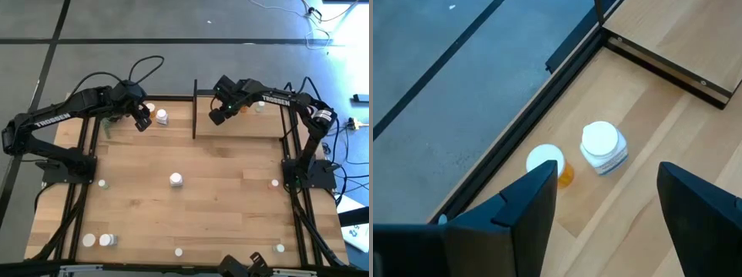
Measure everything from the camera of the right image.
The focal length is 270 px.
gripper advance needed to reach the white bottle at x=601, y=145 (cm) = 16.9
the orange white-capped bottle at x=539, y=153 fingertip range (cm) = 21.6
